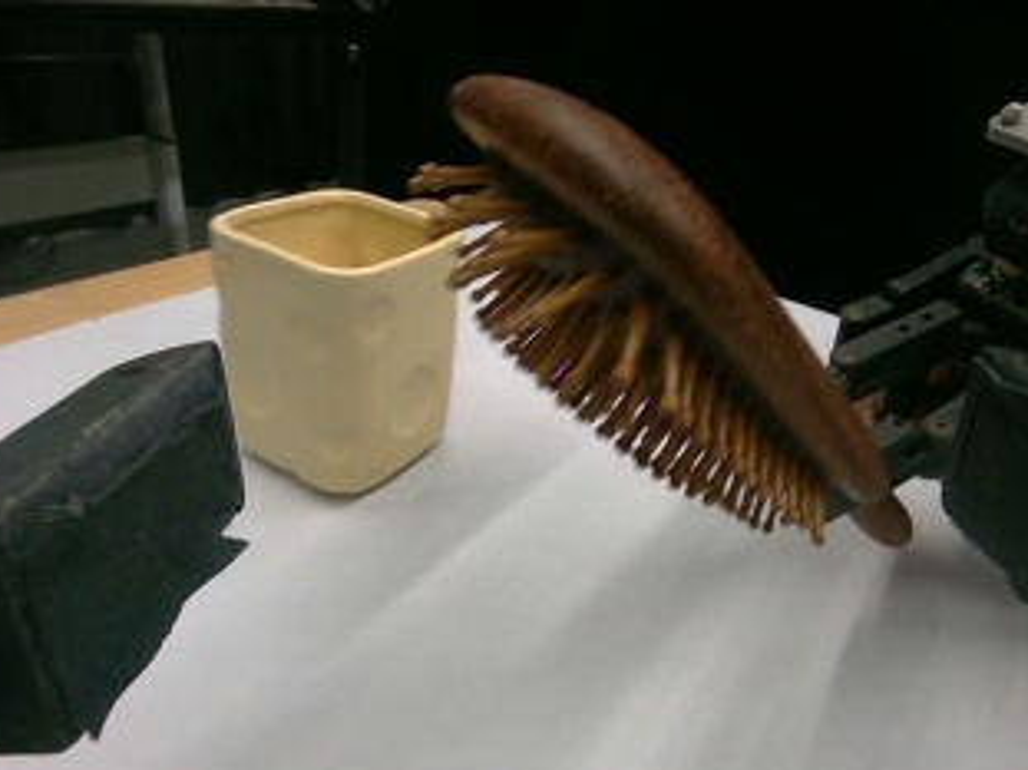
Of the cream square cup and the brown wooden hairbrush, the one in front from the camera's view is the brown wooden hairbrush.
The real-world width of the cream square cup is close to 3.8 inches.
Measured end to end, the cream square cup is approximately 5.4 inches.
